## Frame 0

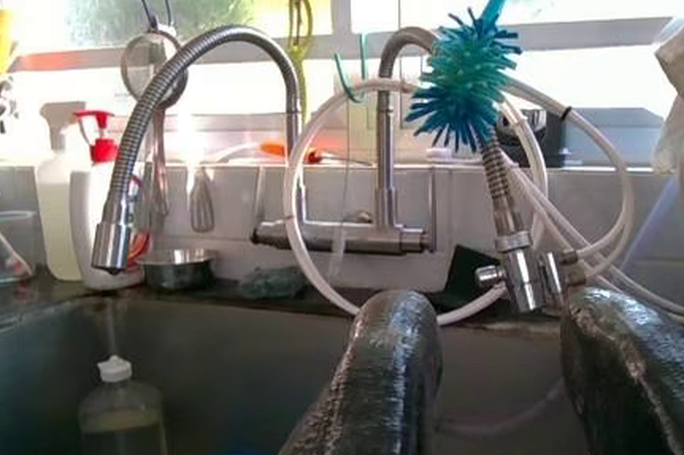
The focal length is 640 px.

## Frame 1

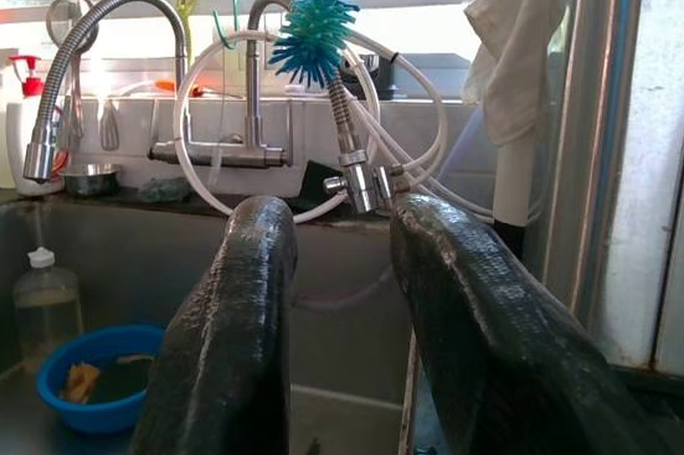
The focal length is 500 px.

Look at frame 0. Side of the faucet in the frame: left.
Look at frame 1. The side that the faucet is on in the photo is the left.
